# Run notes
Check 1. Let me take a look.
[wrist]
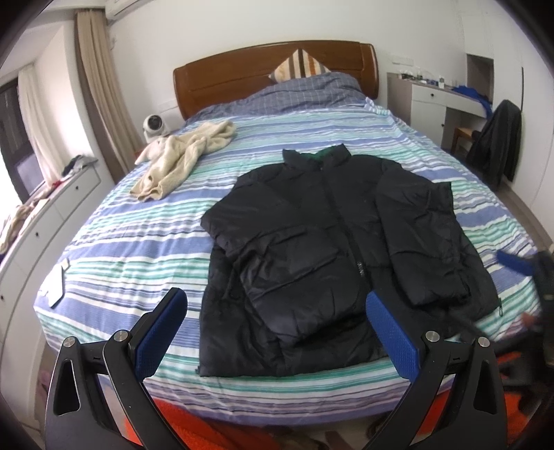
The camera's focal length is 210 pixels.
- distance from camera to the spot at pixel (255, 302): 29.5 centimeters
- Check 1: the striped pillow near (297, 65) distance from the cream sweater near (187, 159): 129.9 centimeters
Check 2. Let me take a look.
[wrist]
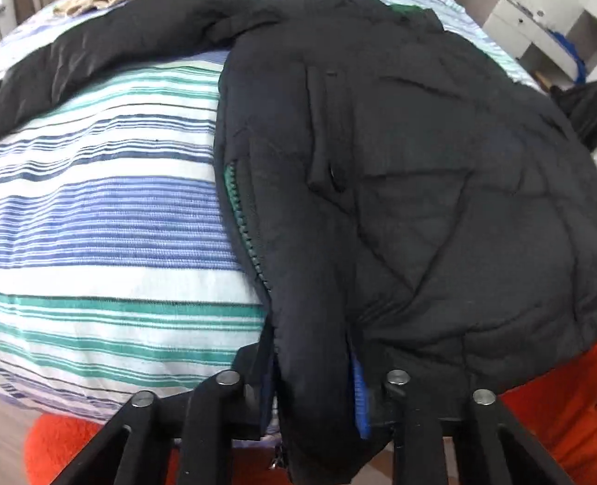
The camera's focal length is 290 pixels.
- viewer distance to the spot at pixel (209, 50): 21.8 centimeters
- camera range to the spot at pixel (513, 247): 14.8 centimeters
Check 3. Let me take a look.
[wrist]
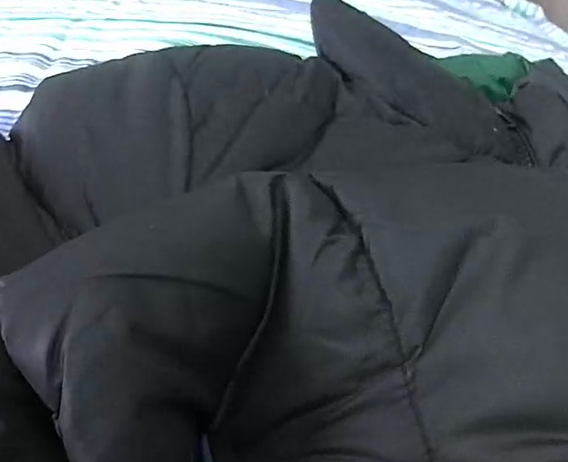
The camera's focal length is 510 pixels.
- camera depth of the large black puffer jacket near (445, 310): 13.3 centimeters
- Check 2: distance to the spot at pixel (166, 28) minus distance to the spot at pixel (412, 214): 4.1 centimeters
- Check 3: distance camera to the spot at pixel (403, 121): 24.9 centimeters
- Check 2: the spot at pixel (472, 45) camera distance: 41.2 centimeters
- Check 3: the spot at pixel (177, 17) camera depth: 40.5 centimeters
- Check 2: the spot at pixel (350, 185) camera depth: 14.0 centimeters
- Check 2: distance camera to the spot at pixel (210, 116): 16.3 centimeters
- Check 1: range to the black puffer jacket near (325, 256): 31.8 centimeters
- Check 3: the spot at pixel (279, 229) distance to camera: 13.5 centimeters
